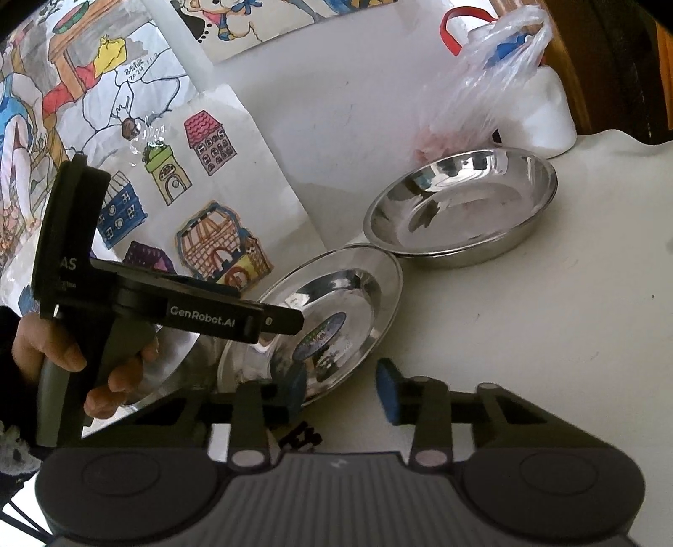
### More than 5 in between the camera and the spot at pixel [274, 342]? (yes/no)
Yes.

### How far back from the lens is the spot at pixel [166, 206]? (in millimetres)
267 mm.

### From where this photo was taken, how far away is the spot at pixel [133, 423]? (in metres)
0.060 m.

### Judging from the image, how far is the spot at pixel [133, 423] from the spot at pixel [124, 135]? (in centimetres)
29.6 cm.

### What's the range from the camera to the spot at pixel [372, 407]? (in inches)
6.3 in.

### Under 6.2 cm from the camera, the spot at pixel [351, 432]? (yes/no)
No.

